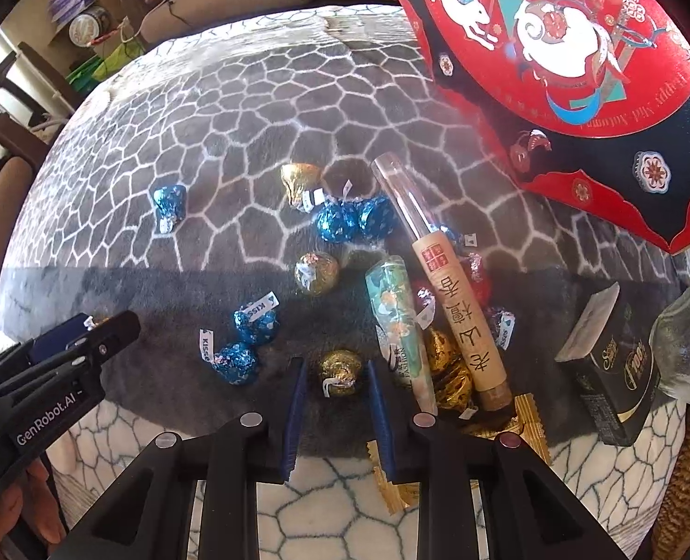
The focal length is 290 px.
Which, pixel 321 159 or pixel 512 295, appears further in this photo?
pixel 321 159

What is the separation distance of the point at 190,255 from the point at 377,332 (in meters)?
0.114

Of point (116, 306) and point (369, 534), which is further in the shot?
point (116, 306)

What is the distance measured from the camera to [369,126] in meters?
0.166

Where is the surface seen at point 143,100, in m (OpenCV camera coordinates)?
(-0.232, -0.214, 0.222)

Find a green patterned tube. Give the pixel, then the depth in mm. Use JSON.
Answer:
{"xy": [394, 319], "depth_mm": 113}

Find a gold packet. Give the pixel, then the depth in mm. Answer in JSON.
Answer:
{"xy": [530, 424], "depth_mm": 91}

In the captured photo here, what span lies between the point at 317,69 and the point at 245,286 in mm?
190

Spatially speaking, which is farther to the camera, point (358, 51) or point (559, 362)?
point (358, 51)

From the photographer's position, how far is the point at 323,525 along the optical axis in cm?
10.2

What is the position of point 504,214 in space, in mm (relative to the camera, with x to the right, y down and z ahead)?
(88, -37, 139)

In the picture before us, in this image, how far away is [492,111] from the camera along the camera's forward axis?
13.1 cm

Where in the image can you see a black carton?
(619,378)

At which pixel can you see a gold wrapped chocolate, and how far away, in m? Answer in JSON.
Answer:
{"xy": [339, 372], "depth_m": 0.115}

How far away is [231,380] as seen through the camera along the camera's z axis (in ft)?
0.397

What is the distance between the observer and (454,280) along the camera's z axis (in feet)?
0.363

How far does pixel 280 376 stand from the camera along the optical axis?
12.6 centimetres

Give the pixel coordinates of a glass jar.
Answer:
[687, 346]

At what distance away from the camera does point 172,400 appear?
0.126 meters

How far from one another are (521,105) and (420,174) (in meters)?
0.073

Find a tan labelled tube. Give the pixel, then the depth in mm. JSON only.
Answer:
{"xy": [460, 309], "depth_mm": 108}

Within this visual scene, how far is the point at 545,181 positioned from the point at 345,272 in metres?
0.118

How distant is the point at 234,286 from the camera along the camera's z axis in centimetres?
14.2
